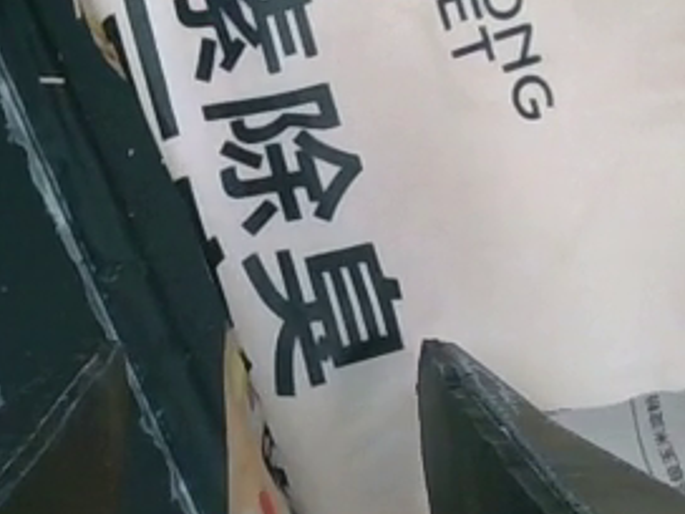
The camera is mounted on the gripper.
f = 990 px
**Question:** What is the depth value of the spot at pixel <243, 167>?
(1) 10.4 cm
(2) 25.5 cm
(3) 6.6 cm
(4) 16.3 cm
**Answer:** 4

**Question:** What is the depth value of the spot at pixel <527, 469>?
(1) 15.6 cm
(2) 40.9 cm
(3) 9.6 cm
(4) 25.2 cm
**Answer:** 3

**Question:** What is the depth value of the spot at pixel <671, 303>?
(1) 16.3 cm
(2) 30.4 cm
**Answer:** 1

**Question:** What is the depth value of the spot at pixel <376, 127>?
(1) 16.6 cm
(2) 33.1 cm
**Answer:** 1

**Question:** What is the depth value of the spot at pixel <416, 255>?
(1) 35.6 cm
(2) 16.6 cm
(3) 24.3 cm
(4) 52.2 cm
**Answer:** 2

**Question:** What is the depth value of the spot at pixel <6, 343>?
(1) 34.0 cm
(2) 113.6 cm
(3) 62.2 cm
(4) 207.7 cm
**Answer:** 1

